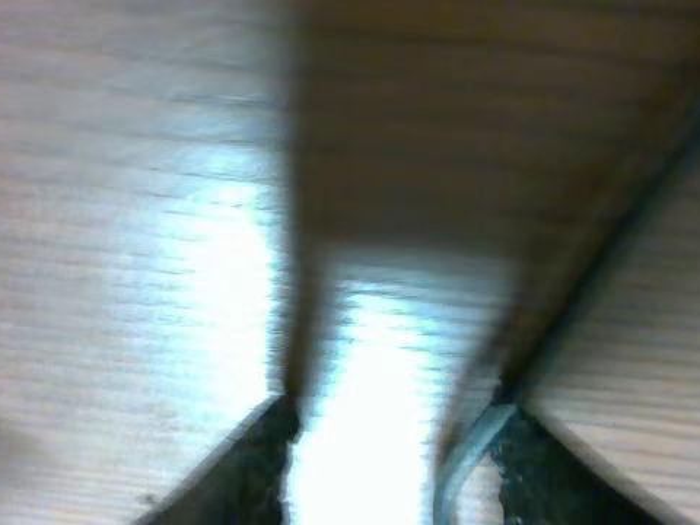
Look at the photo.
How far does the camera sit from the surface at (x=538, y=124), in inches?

Approximately 2.6 inches.

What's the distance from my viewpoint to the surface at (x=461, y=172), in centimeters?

Approximately 7.0 centimeters.

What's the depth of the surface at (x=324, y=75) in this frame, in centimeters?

Approximately 6.6 centimeters.

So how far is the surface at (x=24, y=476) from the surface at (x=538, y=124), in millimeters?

Approximately 141 millimeters.

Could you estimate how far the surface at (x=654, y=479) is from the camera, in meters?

Approximately 0.099 meters.

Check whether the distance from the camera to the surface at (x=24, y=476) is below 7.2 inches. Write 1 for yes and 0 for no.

1

